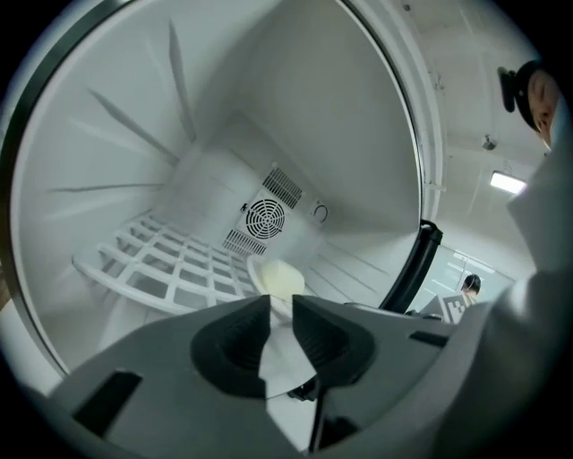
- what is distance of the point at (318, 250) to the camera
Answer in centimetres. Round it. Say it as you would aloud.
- thirty-five centimetres
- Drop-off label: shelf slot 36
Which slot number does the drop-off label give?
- Slot 36
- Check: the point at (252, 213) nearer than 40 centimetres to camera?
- yes
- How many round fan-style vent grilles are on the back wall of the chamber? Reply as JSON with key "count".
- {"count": 1}
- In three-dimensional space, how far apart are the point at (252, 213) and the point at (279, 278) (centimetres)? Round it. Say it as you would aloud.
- thirteen centimetres
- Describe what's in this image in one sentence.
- A fisheye wrist view of a grey gripper with black fingers reaching into a white chamber that has a slotted white rack and a round vent grille on the back wall, with a bright room and people at the right edge.
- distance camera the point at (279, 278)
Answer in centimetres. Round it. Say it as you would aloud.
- seventeen centimetres
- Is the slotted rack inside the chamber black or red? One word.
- White
